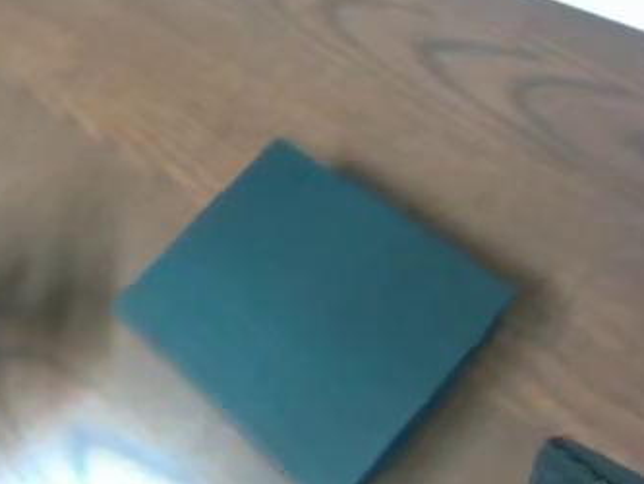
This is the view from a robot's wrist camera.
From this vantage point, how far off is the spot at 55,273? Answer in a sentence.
The spot at 55,273 is at a depth of 0.539 m.
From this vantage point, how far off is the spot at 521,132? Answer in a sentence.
The spot at 521,132 is at a depth of 0.566 m.
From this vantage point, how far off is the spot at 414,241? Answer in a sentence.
The spot at 414,241 is at a depth of 0.435 m.
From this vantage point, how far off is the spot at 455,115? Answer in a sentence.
The spot at 455,115 is at a depth of 0.579 m.
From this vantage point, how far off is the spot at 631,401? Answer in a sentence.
The spot at 631,401 is at a depth of 0.464 m.
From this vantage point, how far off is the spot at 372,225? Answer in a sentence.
The spot at 372,225 is at a depth of 0.442 m.
